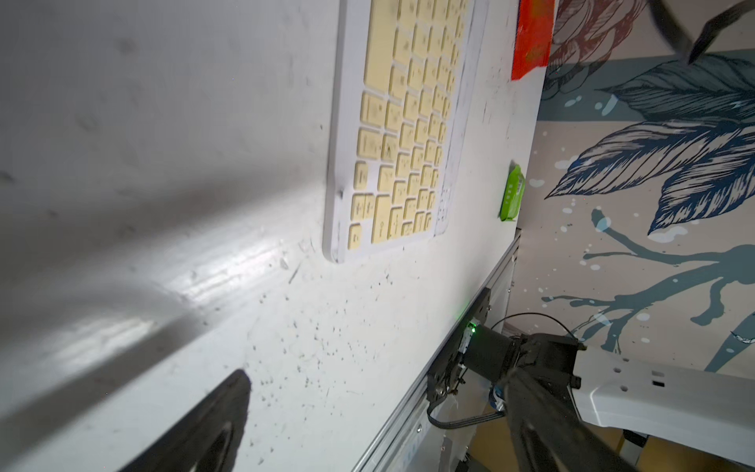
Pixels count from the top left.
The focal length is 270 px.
The distance from the fingertips to the red packet located at (531, 23) is 14.3 in.
Along the tool axis, the green packet located at (515, 184) sits beyond the tool tip by 12.7 in.
The side of the gripper that the green packet located at (515, 184) is on is the right.
